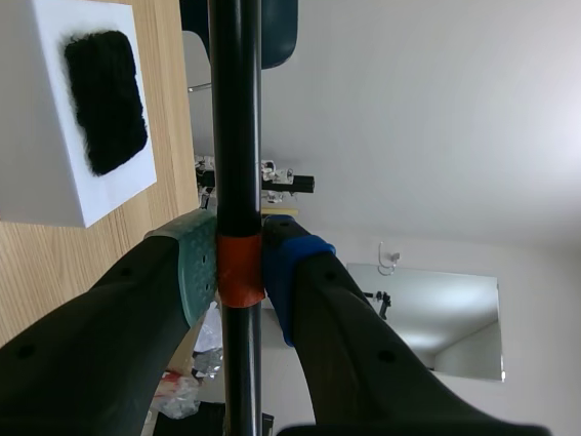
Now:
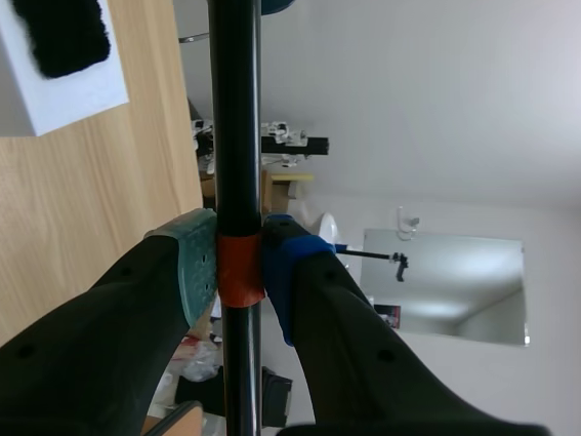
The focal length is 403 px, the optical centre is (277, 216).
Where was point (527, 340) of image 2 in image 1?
[503, 375]
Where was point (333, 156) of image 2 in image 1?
[318, 194]
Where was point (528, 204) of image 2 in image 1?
[501, 241]
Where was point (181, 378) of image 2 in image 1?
[161, 414]
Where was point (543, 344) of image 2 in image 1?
[518, 377]
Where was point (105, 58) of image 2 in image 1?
[142, 148]
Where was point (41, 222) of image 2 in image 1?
[67, 289]
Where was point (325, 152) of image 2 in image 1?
[310, 190]
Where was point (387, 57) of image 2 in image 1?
[371, 105]
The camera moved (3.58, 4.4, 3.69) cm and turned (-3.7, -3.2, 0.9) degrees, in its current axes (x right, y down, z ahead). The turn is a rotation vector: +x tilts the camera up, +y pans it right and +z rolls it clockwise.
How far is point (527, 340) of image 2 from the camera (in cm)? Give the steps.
Same point in image 1: (503, 375)
Lens distortion: small
Corrected for the turn = (503, 375) rotated by (3.7, 3.2, -0.9) degrees = (530, 347)
Disparity in y = 347 - 340 = 7 px, too small to triangulate
Estimated depth ≈ 215.3 cm
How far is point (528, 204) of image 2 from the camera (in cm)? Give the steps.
Same point in image 1: (501, 241)
Lens distortion: small
Corrected for the turn = (501, 241) rotated by (3.7, 3.2, -0.9) degrees = (531, 212)
Disparity in y = 212 - 204 = 8 px, too small to triangulate
Estimated depth ≈ 228.3 cm
